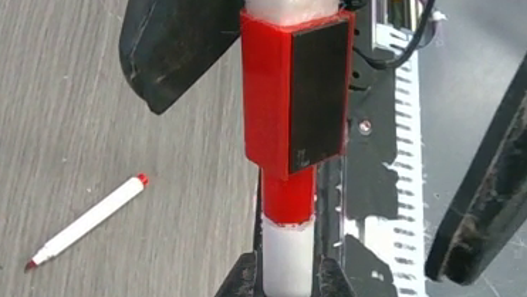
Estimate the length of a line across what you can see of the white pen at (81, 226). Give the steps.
True size ~ 8.5 cm
Edge pixels: (26, 268), (145, 178)
Apparent size = sqrt((145 - 26)**2 + (268 - 178)**2) = 149 px
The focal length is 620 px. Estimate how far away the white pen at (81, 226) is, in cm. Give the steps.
Depth = focal length * true size / apparent size = 620 * 8.5 / 149 = 35.4 cm
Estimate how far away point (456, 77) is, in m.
0.525
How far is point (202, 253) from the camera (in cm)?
38.6
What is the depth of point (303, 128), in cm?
8.9
